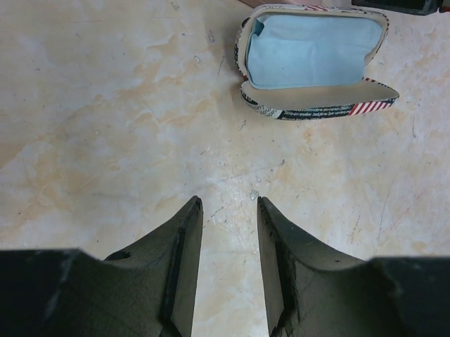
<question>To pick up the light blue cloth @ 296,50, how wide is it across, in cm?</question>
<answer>5.9 cm, roughly.</answer>
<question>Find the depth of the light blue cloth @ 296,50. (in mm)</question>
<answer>The camera is 255 mm from the light blue cloth @ 296,50.</answer>
